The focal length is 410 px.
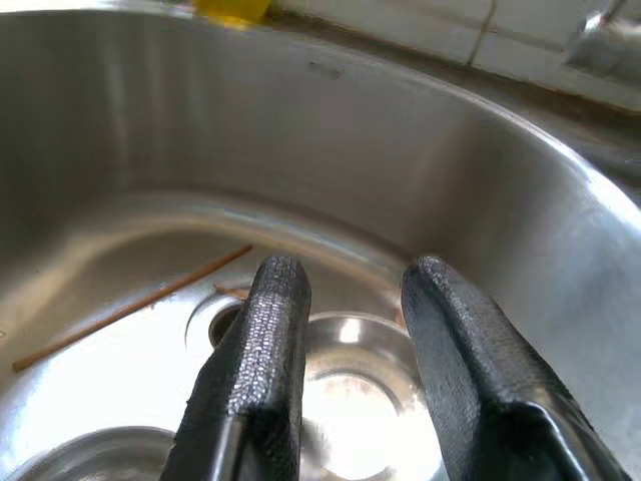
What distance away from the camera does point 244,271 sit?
0.41 metres

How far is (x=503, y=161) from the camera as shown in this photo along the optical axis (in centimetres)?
31.4

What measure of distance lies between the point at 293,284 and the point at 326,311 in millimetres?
311

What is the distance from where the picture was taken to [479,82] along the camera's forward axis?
0.35 metres

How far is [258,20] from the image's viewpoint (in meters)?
0.35

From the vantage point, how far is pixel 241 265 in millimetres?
415

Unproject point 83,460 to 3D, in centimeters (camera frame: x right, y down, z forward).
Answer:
(-13.5, 12.7, 22.5)

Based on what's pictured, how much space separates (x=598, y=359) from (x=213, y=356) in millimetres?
245

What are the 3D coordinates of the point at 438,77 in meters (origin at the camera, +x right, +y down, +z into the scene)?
(0.099, -0.134, 0.345)

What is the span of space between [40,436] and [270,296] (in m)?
0.30

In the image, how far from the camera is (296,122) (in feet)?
1.24

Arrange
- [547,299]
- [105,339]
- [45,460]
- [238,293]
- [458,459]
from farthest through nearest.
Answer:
[238,293] → [105,339] → [547,299] → [45,460] → [458,459]

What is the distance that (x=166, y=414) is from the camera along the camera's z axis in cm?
30.1

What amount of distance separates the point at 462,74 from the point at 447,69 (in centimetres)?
1.4

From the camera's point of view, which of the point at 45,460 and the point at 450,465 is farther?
the point at 45,460

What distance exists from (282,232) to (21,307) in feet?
0.79

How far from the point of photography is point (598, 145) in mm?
304

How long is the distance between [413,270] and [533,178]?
24.8 centimetres

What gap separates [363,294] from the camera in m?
0.40

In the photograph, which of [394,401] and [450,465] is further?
[394,401]

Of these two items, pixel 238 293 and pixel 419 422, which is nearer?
pixel 419 422

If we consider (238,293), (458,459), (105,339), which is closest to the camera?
(458,459)

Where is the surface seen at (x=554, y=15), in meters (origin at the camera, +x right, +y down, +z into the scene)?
(0.191, -0.181, 0.333)
